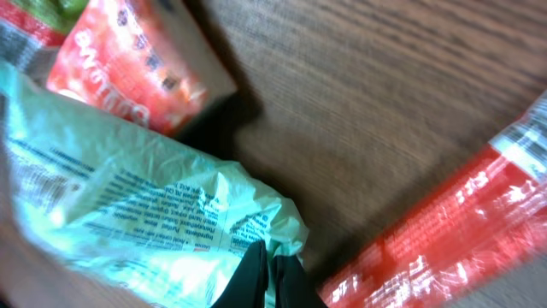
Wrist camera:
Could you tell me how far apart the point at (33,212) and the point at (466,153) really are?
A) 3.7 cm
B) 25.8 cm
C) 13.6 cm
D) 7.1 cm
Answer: C)
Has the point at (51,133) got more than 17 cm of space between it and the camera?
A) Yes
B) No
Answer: B)
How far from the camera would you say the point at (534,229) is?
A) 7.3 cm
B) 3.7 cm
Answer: A)
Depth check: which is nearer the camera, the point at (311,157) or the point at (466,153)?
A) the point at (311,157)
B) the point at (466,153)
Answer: B)
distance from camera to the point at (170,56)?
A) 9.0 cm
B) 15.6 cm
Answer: A)
